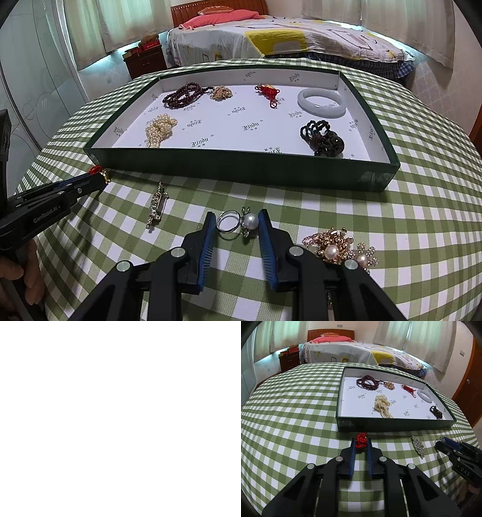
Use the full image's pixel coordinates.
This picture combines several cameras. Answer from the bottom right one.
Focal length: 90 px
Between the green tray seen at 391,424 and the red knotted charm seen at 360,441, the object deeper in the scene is the green tray.
